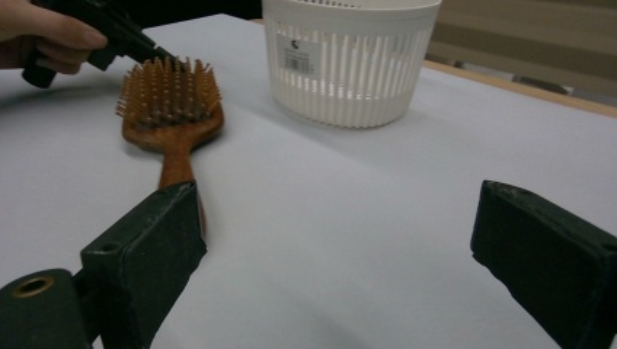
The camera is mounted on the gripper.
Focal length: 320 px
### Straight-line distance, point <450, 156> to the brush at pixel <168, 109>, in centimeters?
My estimate is 23.9 centimeters.

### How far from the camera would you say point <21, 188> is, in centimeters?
Looks like 21.6 centimeters.

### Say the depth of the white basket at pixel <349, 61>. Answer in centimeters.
About 25.0 centimeters from the camera.

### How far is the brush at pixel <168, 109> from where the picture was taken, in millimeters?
That's 265 millimeters.

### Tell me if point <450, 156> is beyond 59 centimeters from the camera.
No.

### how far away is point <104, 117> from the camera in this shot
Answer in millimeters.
About 296 millimeters from the camera.

